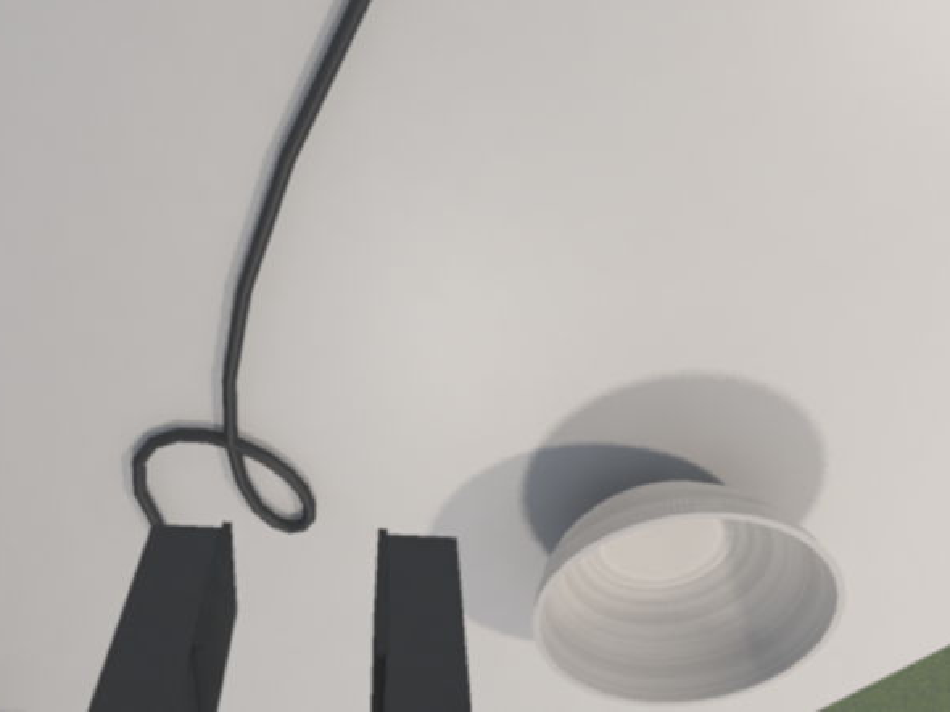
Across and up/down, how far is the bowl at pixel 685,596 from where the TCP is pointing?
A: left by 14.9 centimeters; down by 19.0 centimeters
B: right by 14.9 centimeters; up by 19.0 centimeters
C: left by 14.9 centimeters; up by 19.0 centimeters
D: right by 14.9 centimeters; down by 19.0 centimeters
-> D
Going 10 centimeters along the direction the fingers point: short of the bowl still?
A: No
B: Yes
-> B
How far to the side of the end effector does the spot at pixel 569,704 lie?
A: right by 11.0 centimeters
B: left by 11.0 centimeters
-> A
